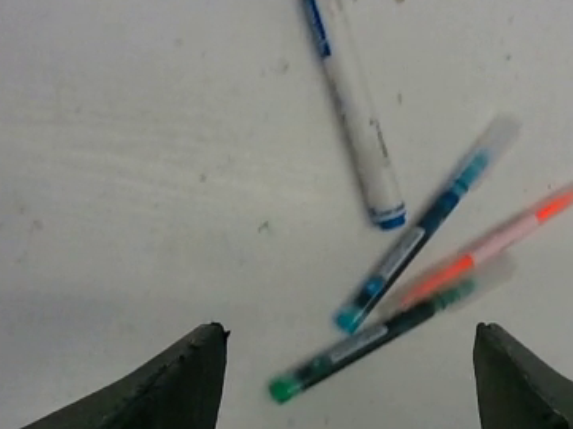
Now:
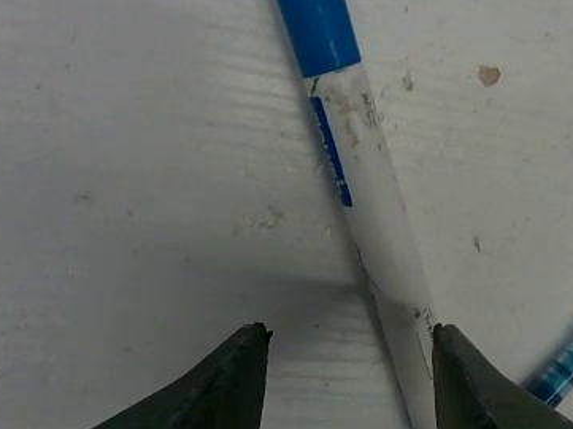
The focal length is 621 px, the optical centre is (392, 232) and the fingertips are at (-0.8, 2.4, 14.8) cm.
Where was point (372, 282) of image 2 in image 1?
[342, 105]
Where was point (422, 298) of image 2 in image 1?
[373, 114]
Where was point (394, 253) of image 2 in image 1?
[355, 86]
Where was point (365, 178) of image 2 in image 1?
[338, 38]
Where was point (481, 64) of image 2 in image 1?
out of view
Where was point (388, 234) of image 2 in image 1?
[351, 75]
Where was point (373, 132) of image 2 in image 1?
[341, 13]
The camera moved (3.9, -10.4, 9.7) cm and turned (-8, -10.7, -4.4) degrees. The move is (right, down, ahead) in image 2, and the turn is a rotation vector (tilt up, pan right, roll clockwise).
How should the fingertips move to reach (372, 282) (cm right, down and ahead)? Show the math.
Same point in image 1: (342, 105)
Lens distortion: small
Without the rotation = (342, 105) rotated by (8, 10.7, 4.4) degrees = (473, 11)
Shift in y = 11 − 282 = -271 px
Pixels from centre = 11 − 232 = -221 px
Depth = (focal length × move down − pixels from centre × move ahead) ÷ shift = (621 × (-10.4) − (-221) × 9.7) ÷ (-271) = (-6458.4 − (-2143.7)) ÷ (-271) = -4314.7 ÷ (-271) = 15.9 cm
Right of the camera = (x − centre x) × depth ÷ focal length = (372 − 392) × 15.9 ÷ 621 = -0.5 cm
Down from the camera = (y − centre y) × depth ÷ focal length = (282 − 232) × 15.9 ÷ 621 = 1.3 cm
Offset = (right, down, depth) − fingertips = (-0.5, 1.3, 15.9) − (-0.8, 2.4, 14.8) = (0.3, -1.1, 1.1) cm
Would closing now pinch that exact spot? no
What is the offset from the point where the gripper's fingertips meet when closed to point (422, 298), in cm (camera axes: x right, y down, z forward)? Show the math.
Same point in image 1: (373, 114)
Lens distortion: small
Without the rotation = (373, 114) rotated by (8, 10.7, 4.4) degrees = (504, 22)
Shift in y = 22 − 298 = -276 px
Pixels from centre = 22 − 232 = -210 px
Depth = (focal length × move down − pixels from centre × move ahead) ÷ shift = (621 × (-10.4) − (-210) × 9.7) ÷ (-276) = (-6458.4 − (-2037)) ÷ (-276) = -4421.4 ÷ (-276) = 16.0 cm
Right of the camera = (x − centre x) × depth ÷ focal length = (422 − 392) × 16.0 ÷ 621 = 0.8 cm
Down from the camera = (y − centre y) × depth ÷ focal length = (298 − 232) × 16.0 ÷ 621 = 1.7 cm
Offset = (right, down, depth) − fingertips = (0.8, 1.7, 16.0) − (-0.8, 2.4, 14.8) = (1.6, -0.7, 1.2) cm
Would closing now pinch that exact spot? maybe
